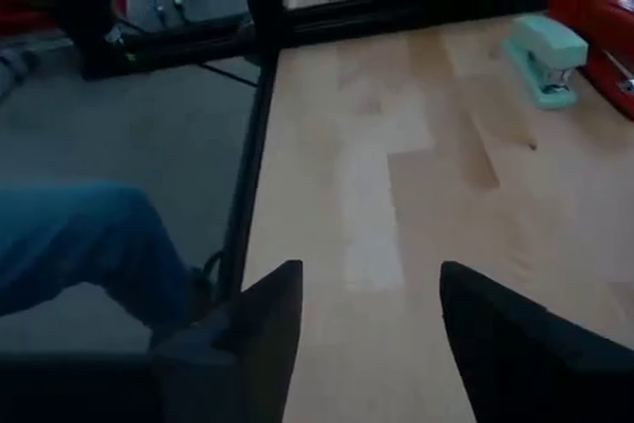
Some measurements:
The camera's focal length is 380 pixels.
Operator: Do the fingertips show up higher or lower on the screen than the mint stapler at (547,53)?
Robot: Lower
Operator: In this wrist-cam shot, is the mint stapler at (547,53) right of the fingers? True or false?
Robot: True
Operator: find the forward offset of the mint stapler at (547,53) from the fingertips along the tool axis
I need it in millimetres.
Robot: About 269 mm
